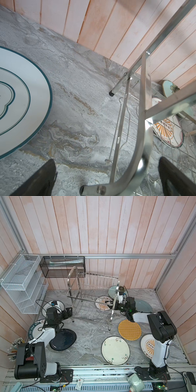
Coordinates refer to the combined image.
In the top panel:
What's the forward offset of the arched tube @ column 138, row 163 from the fingertips along the tool axis? (Unit: inches) approx. 0.2 in
Figure out whether the arched tube @ column 138, row 163 lies left or right of the hand. right
